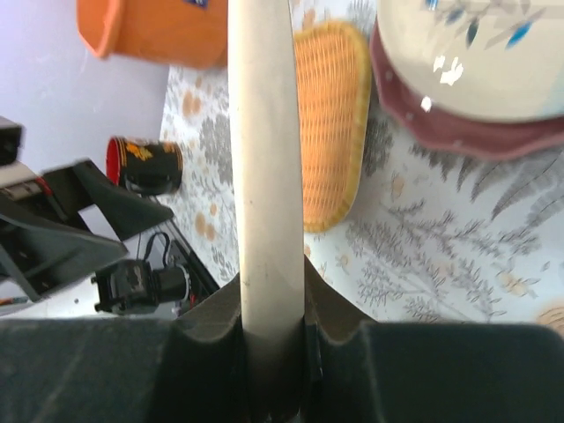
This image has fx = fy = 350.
Camera-wise, pixel [12, 249] or pixel [174, 193], which is closer?
pixel [12, 249]
what depth is pixel [46, 315] at
about 20.8 inches
For this image, determine the depth of pixel [249, 27].
about 2.9 inches
i need the depth for pixel [538, 308]
about 8.4 inches
Which is further off, pixel [46, 346] or pixel [405, 299]?
pixel [405, 299]
I'm wondering how far pixel [405, 299] is from pixel [538, 308].
about 3.7 inches
how far pixel [46, 315] from pixel [174, 193]
about 11.4 inches
